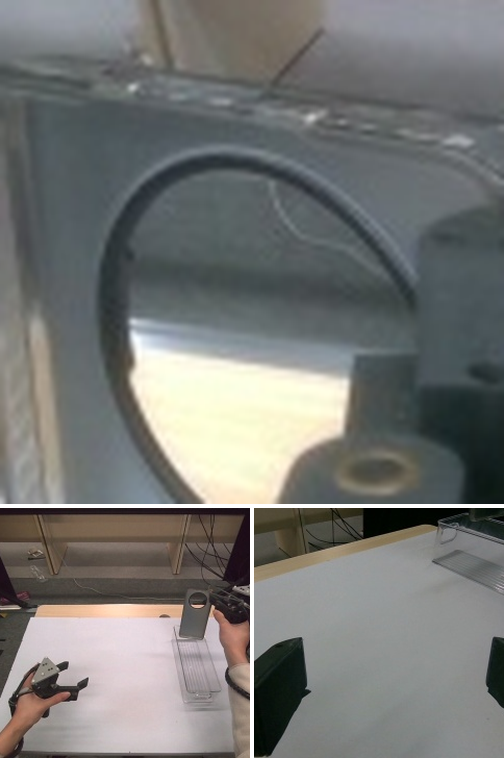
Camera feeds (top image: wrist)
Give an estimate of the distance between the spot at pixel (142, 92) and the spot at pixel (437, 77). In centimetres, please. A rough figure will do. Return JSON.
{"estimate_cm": 205}
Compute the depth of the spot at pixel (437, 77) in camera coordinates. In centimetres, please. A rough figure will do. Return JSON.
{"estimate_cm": 211}
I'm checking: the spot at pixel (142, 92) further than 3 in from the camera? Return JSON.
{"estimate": true}
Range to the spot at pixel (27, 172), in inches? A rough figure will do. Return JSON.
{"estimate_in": 5}
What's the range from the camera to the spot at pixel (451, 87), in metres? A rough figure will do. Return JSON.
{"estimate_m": 2.08}
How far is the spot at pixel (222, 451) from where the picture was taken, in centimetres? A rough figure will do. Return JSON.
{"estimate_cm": 45}
